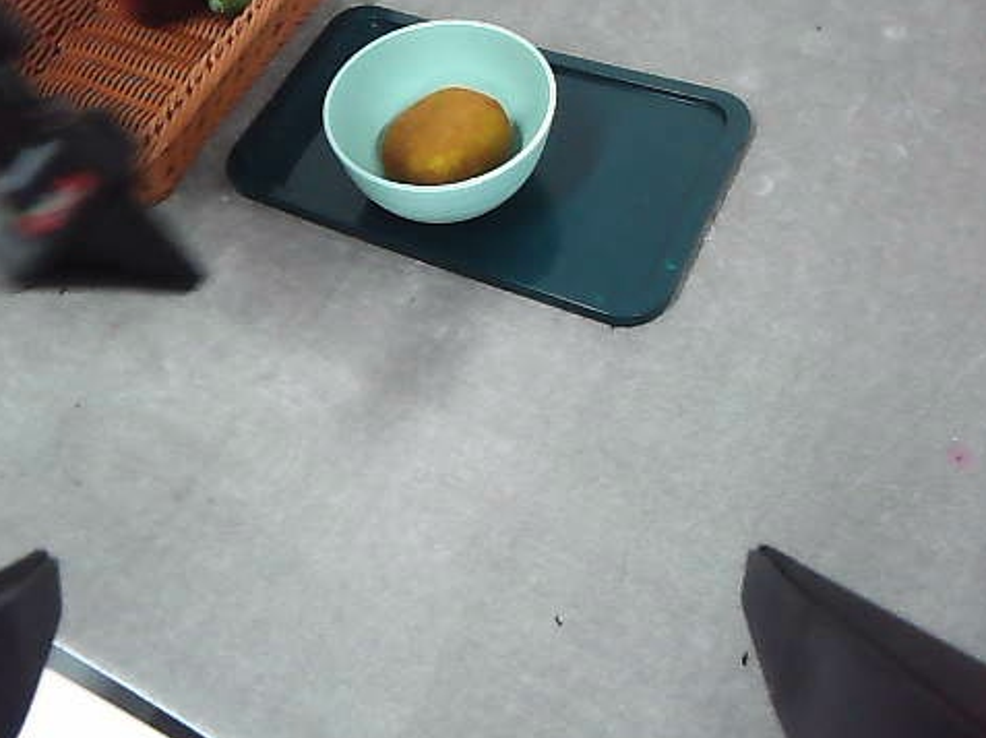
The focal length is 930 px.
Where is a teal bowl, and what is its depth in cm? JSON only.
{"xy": [418, 58], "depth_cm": 51.6}
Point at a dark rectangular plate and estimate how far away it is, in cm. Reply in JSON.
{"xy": [598, 238], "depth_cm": 48.7}
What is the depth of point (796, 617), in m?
0.107
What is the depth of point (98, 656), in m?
0.410
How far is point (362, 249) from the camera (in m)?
0.510
